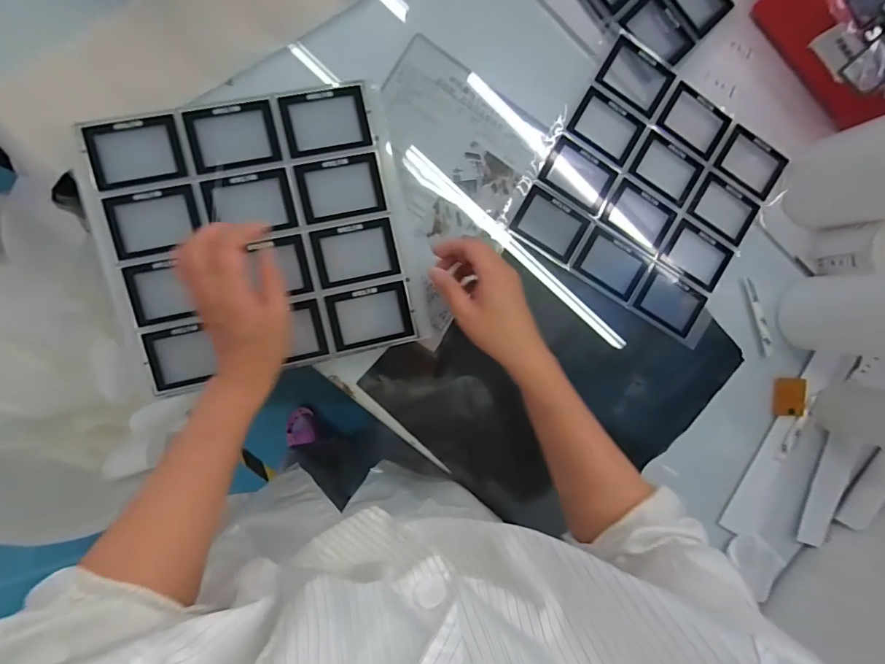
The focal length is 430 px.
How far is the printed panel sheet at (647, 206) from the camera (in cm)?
52.9
